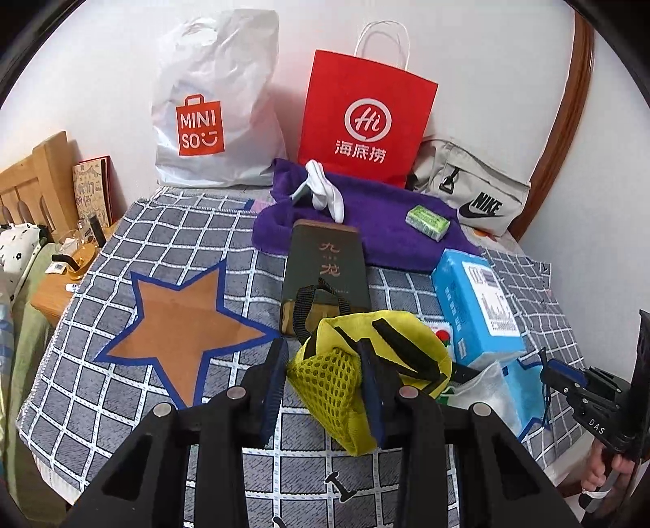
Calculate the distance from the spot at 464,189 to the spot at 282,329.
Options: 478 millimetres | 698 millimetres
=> 478 millimetres
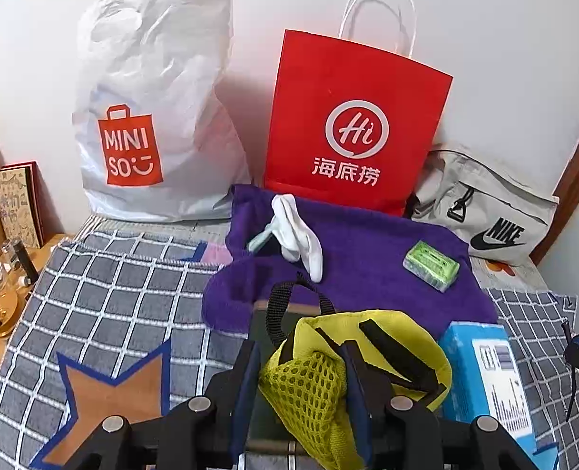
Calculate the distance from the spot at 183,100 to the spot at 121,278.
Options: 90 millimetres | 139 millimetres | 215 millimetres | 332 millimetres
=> 215 millimetres
